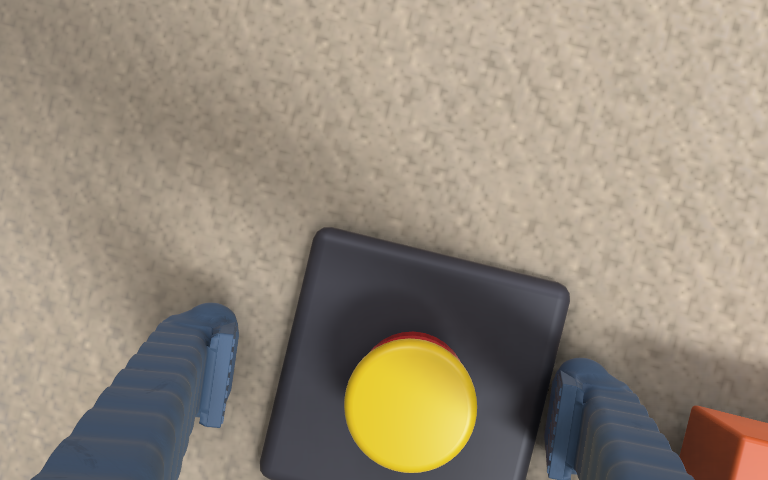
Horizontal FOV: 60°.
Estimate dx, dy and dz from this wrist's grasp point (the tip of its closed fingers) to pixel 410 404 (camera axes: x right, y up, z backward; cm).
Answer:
(0.7, 0.1, 4.1)

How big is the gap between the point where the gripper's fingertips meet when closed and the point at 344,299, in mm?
43

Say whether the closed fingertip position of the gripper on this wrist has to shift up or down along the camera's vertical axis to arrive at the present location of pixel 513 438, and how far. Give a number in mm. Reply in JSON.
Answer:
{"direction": "down", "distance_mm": 23}

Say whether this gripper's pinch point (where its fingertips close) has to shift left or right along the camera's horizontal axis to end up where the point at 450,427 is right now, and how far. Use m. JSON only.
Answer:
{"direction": "right", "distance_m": 0.022}

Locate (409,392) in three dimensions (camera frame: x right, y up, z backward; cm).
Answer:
(1.0, -5.9, -25.5)

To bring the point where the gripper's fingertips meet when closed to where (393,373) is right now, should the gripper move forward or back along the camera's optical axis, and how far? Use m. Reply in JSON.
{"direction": "back", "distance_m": 0.041}

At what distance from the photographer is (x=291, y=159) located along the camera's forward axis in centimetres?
30.9

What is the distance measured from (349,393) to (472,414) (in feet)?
0.158

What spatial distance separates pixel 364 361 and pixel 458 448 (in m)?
0.049

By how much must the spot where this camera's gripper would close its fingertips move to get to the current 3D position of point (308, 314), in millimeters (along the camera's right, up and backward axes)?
(-37, 31, -1)

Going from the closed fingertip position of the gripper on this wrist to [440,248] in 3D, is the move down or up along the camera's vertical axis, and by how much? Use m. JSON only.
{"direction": "up", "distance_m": 0.061}

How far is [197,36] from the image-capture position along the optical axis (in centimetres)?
31.1

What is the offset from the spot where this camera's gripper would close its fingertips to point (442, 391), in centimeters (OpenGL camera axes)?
(1.9, 0.7, 4.2)

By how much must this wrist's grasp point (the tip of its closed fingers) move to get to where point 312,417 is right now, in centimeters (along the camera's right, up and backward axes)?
(-3.5, -1.5, -0.2)

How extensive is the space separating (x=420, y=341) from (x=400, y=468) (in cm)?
4.9

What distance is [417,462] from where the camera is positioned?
0.836 ft

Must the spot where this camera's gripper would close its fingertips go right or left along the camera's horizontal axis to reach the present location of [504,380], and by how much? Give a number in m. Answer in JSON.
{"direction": "right", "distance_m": 0.050}

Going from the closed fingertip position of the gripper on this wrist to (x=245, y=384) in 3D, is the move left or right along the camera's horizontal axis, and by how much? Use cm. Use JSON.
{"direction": "left", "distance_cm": 6.8}

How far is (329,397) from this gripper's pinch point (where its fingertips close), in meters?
0.028

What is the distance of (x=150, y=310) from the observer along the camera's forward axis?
31.3 centimetres
